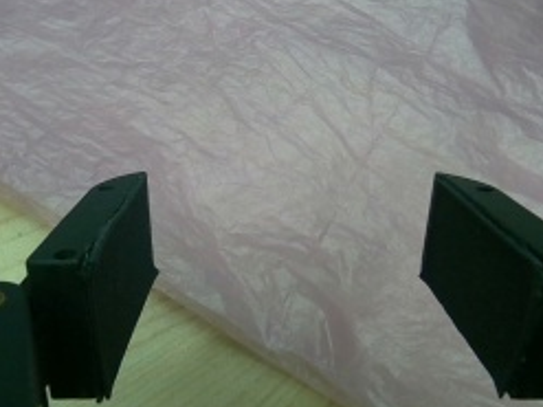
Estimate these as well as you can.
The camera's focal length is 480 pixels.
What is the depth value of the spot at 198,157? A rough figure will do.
The estimated depth of the spot at 198,157 from the camera is 15 centimetres.
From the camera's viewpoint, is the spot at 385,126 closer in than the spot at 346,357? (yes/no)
no
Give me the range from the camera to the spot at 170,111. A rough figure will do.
The distance from the camera to the spot at 170,111 is 16 centimetres.
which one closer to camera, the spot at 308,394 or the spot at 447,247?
Between the spot at 308,394 and the spot at 447,247, the one closer to the camera is the spot at 447,247.
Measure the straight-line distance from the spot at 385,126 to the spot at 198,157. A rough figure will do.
The distance from the spot at 385,126 to the spot at 198,157 is 6 centimetres.
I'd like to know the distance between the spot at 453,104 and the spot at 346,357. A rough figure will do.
The straight-line distance between the spot at 453,104 and the spot at 346,357 is 9 centimetres.
